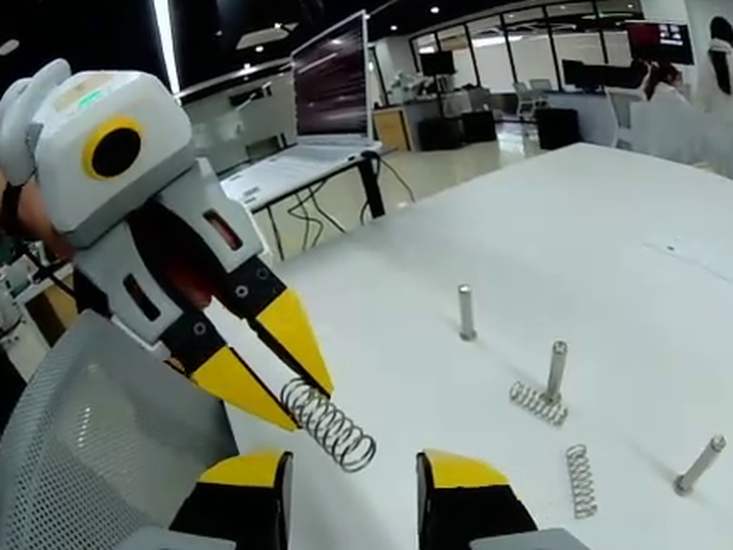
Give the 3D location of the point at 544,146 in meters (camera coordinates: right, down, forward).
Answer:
(2.403, -1.758, 4.160)

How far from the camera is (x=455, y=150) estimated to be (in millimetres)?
4825

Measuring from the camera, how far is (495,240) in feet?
1.665

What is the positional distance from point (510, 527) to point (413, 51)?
22.237ft

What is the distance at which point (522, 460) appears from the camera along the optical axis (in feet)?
0.689

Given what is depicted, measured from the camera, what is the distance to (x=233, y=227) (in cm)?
15.5

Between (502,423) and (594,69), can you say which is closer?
(502,423)

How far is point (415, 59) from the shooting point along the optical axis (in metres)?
5.469

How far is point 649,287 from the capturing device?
323mm

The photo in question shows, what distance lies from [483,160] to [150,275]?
441.1 centimetres

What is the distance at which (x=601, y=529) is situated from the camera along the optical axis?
0.468 ft

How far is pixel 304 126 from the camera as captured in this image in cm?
77.4

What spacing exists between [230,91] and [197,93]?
23.12 inches

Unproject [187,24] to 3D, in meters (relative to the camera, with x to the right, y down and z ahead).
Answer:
(-2.399, -3.575, 3.570)

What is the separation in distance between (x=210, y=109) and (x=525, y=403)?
641.3 cm

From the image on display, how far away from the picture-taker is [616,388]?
0.764ft

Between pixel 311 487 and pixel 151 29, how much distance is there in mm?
5410

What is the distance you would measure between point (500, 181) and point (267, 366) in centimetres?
64.0

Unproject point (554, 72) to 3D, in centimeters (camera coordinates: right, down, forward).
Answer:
(307.2, -332.3, 451.1)

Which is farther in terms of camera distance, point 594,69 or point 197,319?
point 594,69

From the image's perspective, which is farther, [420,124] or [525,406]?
[420,124]

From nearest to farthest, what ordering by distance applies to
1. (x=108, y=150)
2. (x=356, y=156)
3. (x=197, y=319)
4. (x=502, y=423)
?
(x=108, y=150), (x=197, y=319), (x=502, y=423), (x=356, y=156)

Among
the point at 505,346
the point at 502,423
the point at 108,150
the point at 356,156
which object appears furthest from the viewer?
the point at 356,156
